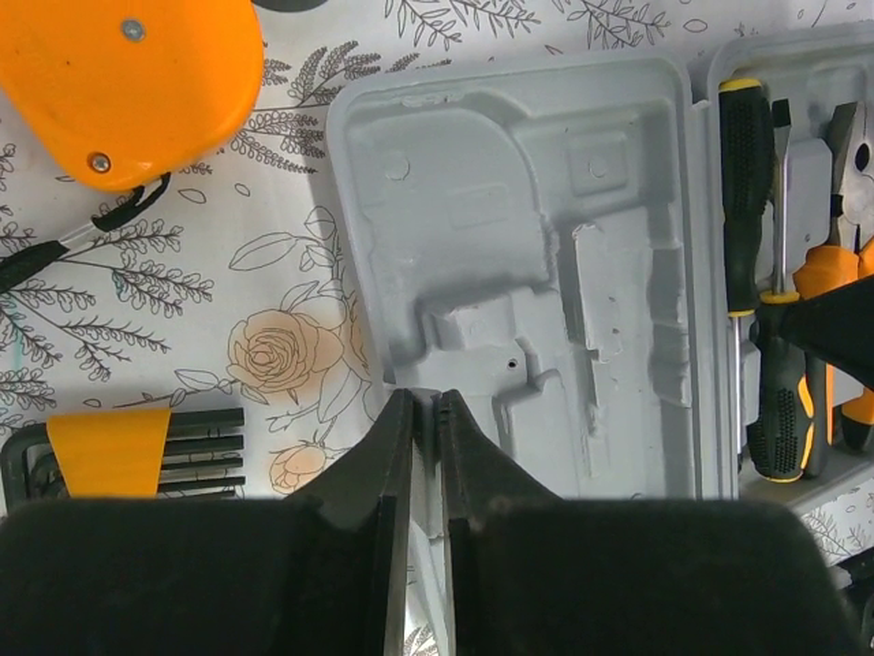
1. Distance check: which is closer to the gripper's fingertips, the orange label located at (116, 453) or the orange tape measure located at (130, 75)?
the orange label
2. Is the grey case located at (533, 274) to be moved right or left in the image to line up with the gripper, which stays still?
left
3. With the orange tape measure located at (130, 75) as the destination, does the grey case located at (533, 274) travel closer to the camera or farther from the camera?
closer
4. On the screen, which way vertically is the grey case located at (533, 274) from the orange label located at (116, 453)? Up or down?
up
